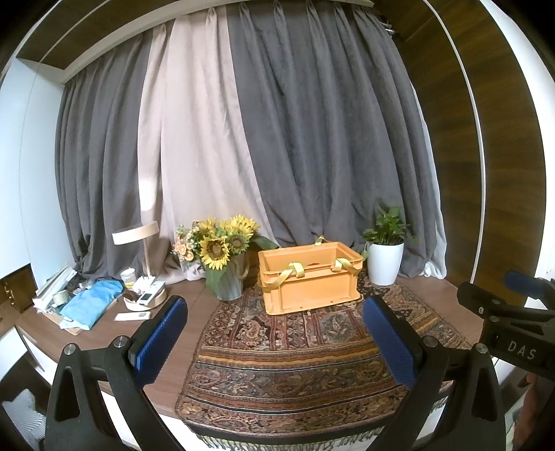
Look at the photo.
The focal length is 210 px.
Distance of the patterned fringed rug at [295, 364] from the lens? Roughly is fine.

16 inches.

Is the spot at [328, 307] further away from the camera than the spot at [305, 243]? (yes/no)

No.

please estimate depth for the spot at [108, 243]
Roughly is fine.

29 inches.

